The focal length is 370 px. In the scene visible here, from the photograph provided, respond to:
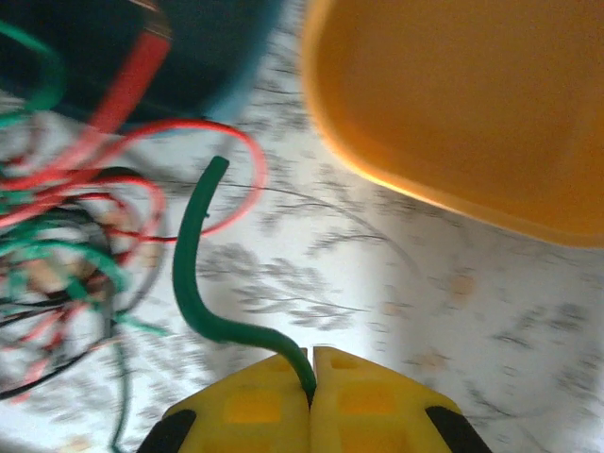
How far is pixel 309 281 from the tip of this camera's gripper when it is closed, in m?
0.116

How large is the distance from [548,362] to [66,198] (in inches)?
11.43

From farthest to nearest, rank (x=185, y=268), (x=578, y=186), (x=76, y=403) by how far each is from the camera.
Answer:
(x=76, y=403) > (x=578, y=186) > (x=185, y=268)

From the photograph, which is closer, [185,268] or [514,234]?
[185,268]

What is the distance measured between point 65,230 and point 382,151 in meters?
0.185

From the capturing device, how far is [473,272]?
20.6 centimetres

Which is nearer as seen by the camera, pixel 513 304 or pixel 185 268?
pixel 185 268

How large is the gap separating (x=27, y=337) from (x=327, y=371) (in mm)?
224

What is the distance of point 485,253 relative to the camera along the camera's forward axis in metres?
0.205

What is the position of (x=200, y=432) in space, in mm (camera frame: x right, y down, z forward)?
(-16, 32, 57)

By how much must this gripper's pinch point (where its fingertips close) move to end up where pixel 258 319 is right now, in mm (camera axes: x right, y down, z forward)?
(-28, 18, 119)

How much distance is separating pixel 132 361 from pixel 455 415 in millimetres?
208

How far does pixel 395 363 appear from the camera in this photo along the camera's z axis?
21.2cm

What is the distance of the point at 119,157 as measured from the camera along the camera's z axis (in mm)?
205

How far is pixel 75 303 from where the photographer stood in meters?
0.214

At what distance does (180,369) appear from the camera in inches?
8.52

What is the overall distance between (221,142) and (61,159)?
9.2 cm

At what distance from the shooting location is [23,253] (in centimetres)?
21.1

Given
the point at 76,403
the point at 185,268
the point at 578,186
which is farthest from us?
the point at 76,403

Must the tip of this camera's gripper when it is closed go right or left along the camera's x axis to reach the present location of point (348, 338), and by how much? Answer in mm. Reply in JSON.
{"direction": "right", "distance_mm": 24}

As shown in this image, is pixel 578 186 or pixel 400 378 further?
pixel 578 186

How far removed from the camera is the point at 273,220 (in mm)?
206

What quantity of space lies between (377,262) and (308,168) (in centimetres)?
6.5

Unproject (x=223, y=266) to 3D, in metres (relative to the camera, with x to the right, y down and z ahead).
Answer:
(-0.046, 0.023, 0.210)

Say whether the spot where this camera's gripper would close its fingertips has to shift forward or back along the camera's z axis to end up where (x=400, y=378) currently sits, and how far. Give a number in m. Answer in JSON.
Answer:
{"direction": "back", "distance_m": 0.021}

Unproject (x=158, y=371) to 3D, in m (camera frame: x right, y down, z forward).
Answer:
(-0.087, 0.086, 0.217)

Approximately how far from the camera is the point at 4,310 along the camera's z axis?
21.5 cm
